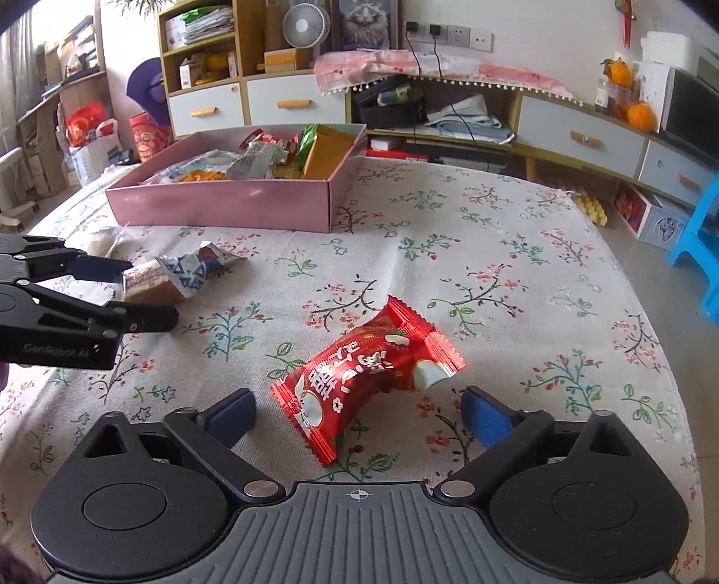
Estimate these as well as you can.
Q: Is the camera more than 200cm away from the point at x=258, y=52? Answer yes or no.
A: no
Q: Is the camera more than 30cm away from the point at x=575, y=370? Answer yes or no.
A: no
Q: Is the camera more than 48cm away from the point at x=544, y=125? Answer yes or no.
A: yes
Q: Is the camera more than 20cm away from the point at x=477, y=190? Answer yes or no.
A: yes
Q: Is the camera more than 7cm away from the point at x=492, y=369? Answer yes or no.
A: yes
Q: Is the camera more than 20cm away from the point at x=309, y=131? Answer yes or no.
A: yes
